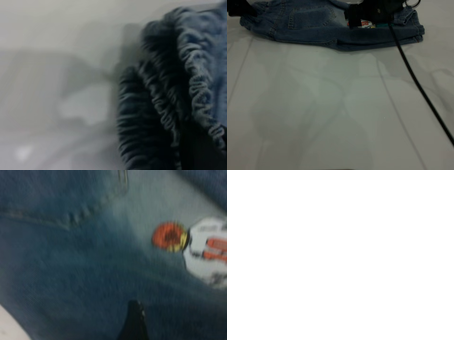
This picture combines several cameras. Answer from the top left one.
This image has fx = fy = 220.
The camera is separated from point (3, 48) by 143 mm.
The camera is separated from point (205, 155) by 88 mm.
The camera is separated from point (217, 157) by 92 mm.
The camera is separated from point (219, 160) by 88 mm.
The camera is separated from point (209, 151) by 94 mm.
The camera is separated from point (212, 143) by 99 mm.
